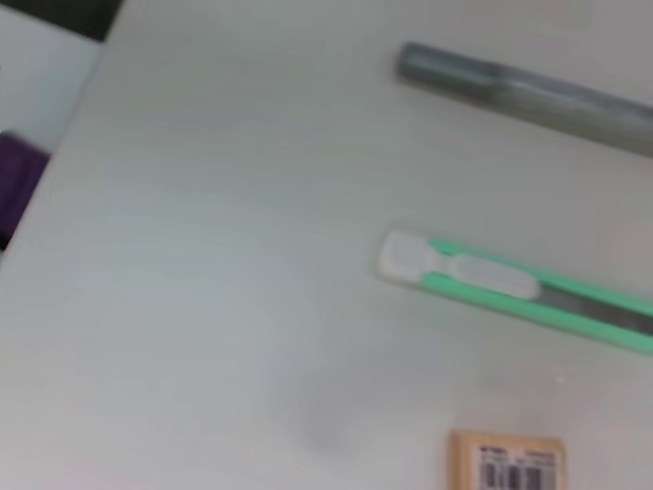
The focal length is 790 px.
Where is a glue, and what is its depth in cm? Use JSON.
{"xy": [528, 99], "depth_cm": 27.0}
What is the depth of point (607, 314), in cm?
25.5
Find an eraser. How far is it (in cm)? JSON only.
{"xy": [509, 464], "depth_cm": 23.8}
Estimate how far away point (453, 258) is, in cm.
25.8
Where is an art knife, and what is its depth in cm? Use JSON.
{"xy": [522, 283], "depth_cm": 25.6}
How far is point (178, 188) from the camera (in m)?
0.259
